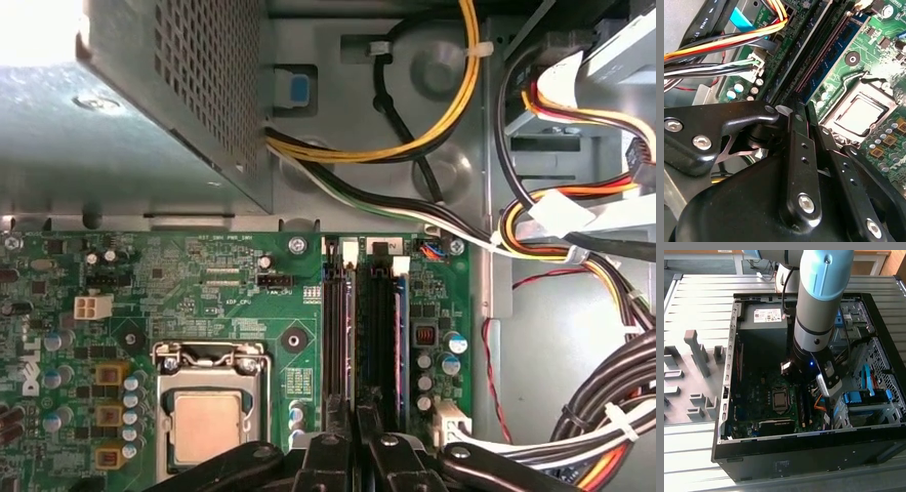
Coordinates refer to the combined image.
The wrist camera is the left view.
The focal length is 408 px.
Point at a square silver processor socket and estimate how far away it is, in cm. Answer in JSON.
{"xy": [207, 415], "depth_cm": 17.8}
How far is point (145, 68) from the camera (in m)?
0.061
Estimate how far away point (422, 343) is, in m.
0.178
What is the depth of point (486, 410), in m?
0.190
